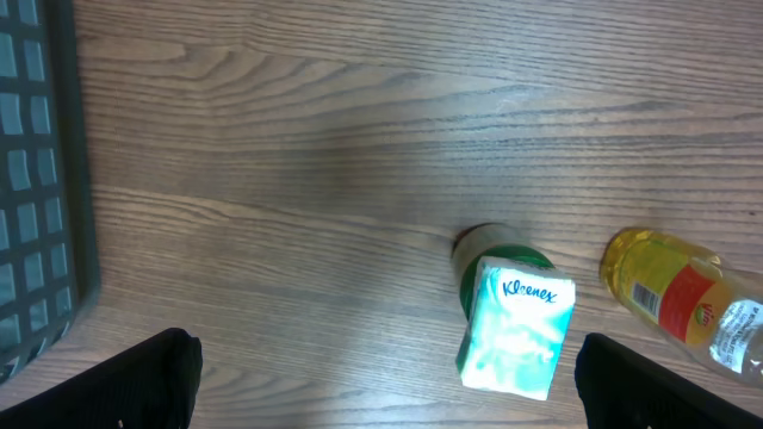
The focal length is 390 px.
Which side should I shove the Kleenex pack from, left or right, so it slides out of the frame across the closer side edge?
=> left
Turn this picture upside down. Is the Kleenex pack then on the left or right of the bottle located at x=669, y=279?
=> right
Would it be wrong to say the gripper is to the left of the bottle located at x=669, y=279 in the wrist camera image?
=> no
